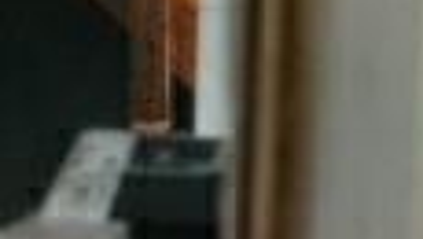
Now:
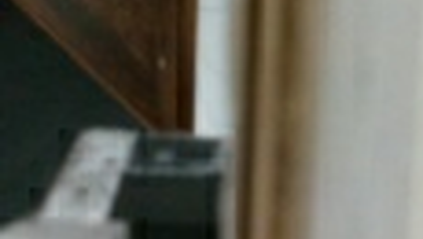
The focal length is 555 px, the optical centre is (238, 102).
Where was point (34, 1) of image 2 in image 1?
out of view
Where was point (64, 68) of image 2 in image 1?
[102, 23]
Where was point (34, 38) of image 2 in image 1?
out of view
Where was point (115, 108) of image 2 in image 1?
hidden
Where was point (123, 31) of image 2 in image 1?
out of view
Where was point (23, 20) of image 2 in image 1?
out of view
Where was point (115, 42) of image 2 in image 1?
out of view
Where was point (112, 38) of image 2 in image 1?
out of view
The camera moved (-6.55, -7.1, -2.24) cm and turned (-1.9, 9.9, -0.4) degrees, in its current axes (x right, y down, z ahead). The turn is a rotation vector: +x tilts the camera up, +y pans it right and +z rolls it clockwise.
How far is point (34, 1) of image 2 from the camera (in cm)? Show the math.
In image 1: out of view, so can't triangulate
Estimated depth ≈ 34.8 cm
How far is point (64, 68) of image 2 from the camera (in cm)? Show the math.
In image 1: (102, 23)
Lens distortion: small
With the camera's turn undone = (102, 23) rotated by (1.9, -9.9, 0.4) degrees = (-6, -3)
Parallax in y = -3 - 68 = -71 px
Pixels from centre = -3 - 102 = -105 px
Depth = (focal length · move down - pixels from centre · move ahead) / parallax = (555 · (-7.1) - (-105) · (-2.24)) / (-71) = (-3940.5 - 235.2) / (-71) = -4175.7 / (-71) = 58.8 cm
